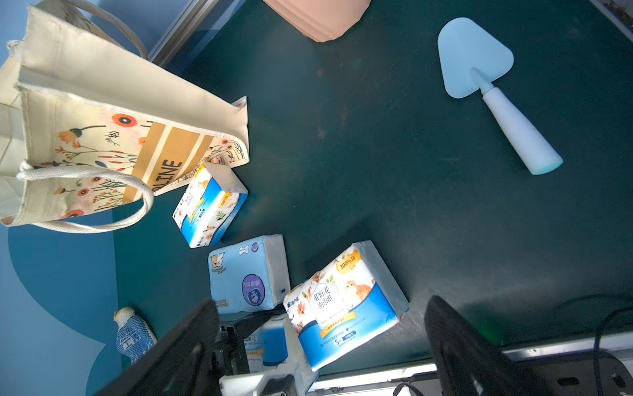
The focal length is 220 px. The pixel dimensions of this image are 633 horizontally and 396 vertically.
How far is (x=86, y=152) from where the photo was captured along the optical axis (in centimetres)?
30.9

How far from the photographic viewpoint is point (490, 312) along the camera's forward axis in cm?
25.3

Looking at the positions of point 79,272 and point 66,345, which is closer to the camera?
point 66,345

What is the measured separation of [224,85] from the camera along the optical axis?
524mm

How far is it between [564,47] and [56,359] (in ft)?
3.793

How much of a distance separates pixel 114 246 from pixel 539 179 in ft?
3.396

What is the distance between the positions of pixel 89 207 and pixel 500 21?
0.636 metres

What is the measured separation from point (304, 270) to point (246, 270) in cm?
9.3

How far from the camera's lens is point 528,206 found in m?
0.245

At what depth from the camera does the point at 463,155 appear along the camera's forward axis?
280mm

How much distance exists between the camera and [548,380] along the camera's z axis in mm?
223

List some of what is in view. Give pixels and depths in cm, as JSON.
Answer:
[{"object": "pale blue scoop", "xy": [479, 68], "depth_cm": 27.3}]

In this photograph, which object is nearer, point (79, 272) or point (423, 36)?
point (423, 36)

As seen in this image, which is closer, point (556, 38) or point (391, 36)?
point (556, 38)

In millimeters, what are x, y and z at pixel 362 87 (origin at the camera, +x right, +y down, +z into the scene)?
(74, -149, 355)

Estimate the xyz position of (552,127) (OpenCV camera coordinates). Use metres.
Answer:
(0.258, -0.060, 0.241)

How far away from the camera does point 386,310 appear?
0.787 ft

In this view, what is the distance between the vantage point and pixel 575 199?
0.228m
